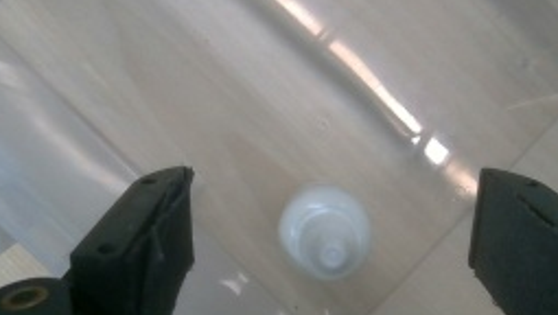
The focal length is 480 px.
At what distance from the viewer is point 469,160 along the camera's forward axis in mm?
204

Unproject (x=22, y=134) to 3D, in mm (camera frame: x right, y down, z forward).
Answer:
(-112, -10, 210)

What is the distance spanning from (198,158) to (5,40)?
0.099 meters

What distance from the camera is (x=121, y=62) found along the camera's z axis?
0.209m

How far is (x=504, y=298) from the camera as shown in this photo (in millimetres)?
91

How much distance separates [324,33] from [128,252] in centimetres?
15.7

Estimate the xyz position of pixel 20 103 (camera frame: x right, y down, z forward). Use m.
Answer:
(-0.113, -0.023, 0.210)

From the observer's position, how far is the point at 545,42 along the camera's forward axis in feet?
0.668

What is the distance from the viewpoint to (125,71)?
0.685 feet

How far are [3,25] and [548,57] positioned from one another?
0.238 metres

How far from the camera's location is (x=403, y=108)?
20.5 centimetres

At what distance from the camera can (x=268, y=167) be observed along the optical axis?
0.679ft

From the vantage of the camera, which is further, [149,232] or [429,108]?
[429,108]

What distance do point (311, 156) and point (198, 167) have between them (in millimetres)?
50

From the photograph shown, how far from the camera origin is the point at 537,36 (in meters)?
0.204

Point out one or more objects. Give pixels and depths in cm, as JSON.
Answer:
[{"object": "small white bottle", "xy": [324, 232], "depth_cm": 20.6}]

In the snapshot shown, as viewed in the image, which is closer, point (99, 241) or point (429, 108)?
point (99, 241)
